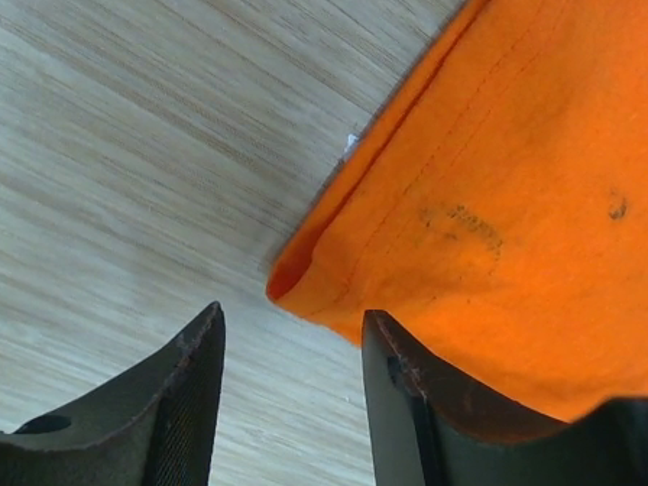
[INFO] true distance the spot at (210, 112) to the spot at (193, 184): 2 cm
[INFO] the spot at (41, 136) ↔ the spot at (252, 232) distance: 6 cm
[INFO] closer to viewer the spot at (41, 136) vs the spot at (149, 316): The spot at (41, 136)
[INFO] line length the spot at (369, 26) to the spot at (317, 207): 5 cm
[INFO] the spot at (252, 232) camera distance: 16 cm
[INFO] the spot at (317, 207) depth estimate: 16 cm
[INFO] distance from camera to the spot at (369, 26): 14 cm
